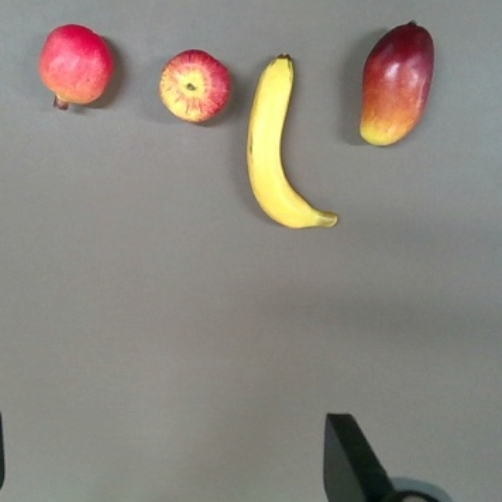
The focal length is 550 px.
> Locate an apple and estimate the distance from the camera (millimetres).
(195, 86), 548 millimetres
